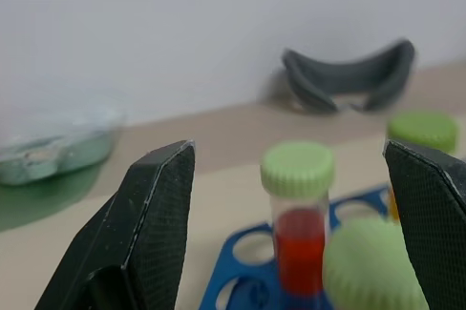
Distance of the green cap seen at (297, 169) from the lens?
6.7 inches.
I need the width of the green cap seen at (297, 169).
1.3 inches.
